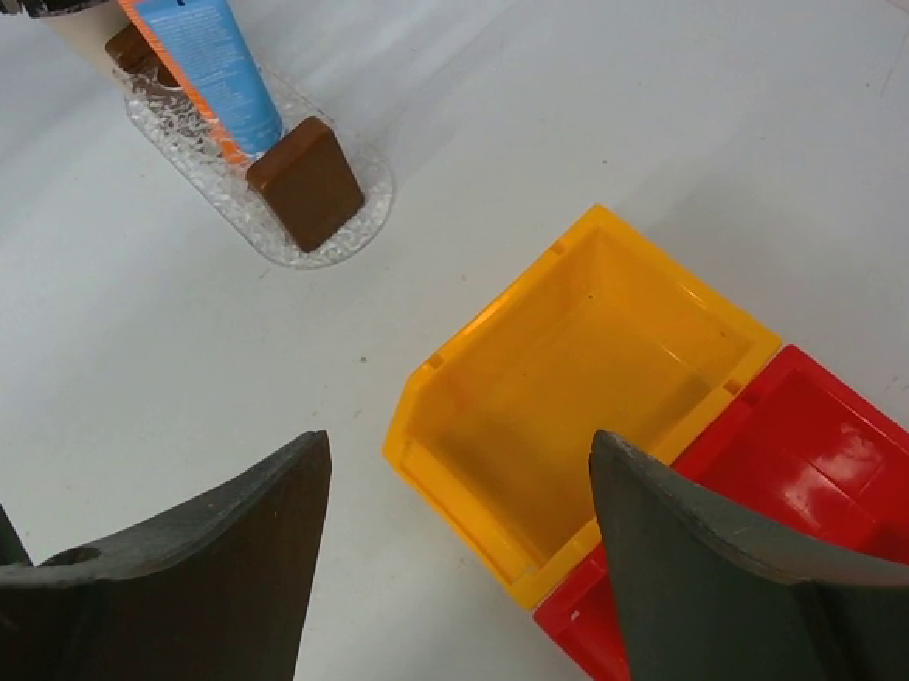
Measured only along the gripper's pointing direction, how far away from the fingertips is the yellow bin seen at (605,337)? That'd be 17.7 centimetres.
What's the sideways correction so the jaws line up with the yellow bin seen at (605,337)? 9.1 centimetres to the right to line up with the yellow bin seen at (605,337).
